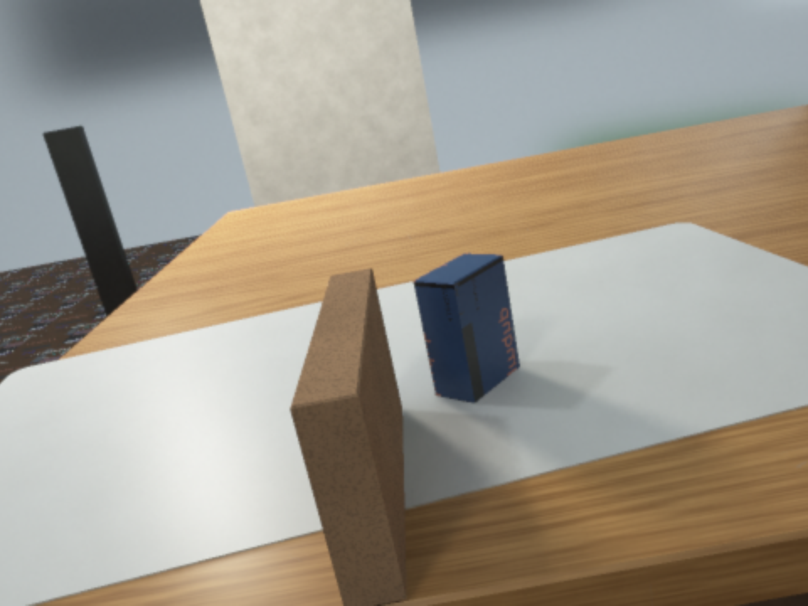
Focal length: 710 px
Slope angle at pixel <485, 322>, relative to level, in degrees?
90 degrees.
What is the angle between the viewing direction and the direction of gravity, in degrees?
72 degrees.
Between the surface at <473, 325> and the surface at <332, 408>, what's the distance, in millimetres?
164 millimeters.
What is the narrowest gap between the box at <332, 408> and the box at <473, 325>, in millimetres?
21 millimeters.
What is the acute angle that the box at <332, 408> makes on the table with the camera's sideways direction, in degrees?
89 degrees.
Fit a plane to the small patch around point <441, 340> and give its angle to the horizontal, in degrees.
90 degrees.
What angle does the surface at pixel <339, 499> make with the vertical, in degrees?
0 degrees.
